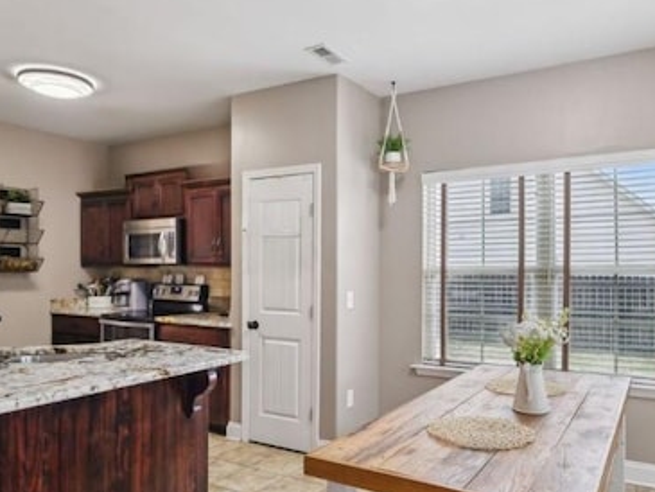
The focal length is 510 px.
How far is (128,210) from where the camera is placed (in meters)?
5.57

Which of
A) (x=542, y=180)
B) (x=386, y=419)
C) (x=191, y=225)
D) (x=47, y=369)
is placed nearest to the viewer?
(x=386, y=419)

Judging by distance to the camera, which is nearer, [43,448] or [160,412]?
[43,448]

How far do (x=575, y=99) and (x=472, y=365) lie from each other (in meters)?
1.96

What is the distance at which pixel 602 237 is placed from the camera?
10.3 feet

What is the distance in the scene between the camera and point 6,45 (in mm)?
3552

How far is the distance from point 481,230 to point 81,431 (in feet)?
8.98

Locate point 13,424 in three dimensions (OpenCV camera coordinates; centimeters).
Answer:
(-116, 67, 201)

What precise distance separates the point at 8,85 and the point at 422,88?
3180mm

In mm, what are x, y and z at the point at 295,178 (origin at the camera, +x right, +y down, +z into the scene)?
(-218, -487, 3874)

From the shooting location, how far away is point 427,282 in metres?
3.85

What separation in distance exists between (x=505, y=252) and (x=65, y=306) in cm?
453

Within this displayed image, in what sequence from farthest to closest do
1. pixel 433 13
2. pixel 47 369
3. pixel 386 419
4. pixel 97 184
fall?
1. pixel 97 184
2. pixel 433 13
3. pixel 47 369
4. pixel 386 419

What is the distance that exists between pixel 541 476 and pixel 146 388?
1847 mm

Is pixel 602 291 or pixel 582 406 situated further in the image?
pixel 602 291

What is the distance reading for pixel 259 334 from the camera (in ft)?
13.1

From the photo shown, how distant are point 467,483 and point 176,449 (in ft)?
5.89

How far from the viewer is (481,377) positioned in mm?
2471

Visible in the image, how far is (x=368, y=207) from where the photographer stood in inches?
157

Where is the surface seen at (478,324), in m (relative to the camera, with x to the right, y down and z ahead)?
(1.12, 0.58, 3.63)

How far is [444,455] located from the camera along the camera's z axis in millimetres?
1455

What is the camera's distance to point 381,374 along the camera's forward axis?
13.1 ft

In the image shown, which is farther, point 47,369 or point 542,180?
point 542,180
